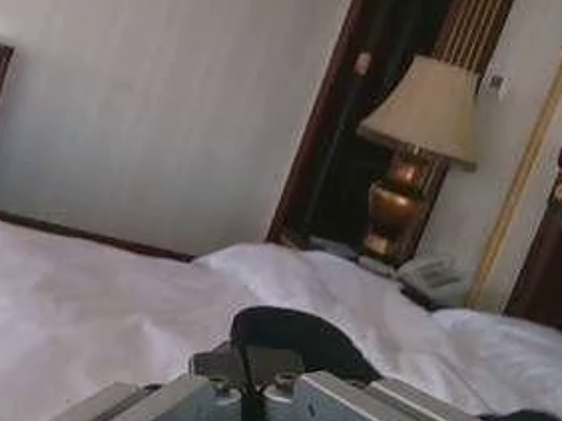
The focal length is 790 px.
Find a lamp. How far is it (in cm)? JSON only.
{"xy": [421, 122], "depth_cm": 258.7}
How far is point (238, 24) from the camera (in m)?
3.723
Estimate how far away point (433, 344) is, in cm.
152.1
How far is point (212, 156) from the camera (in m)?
3.860
